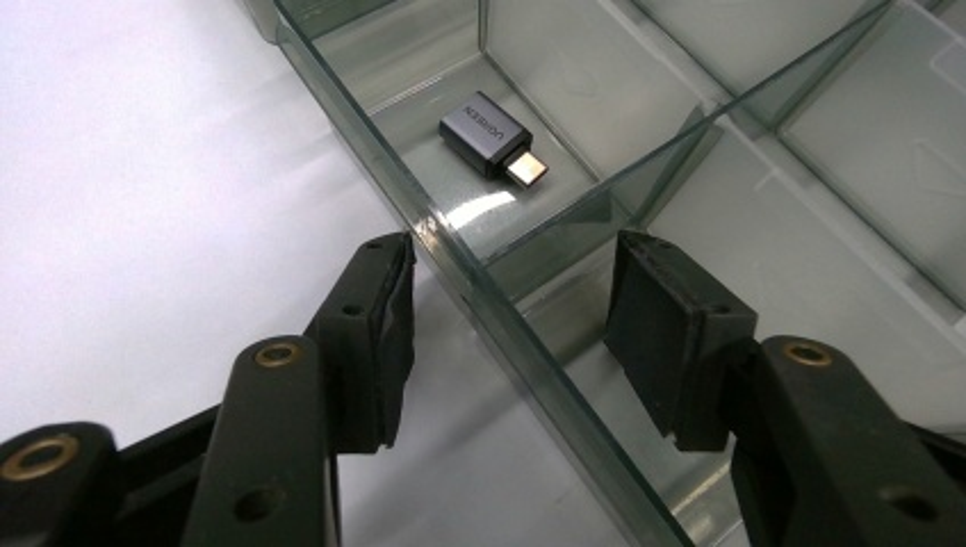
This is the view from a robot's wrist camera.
Based on the photo, the length of the small USB adapter at (481,131) is estimated at 1.0 inches.
Measured across, the small USB adapter at (481,131) comes to 0.6 inches.
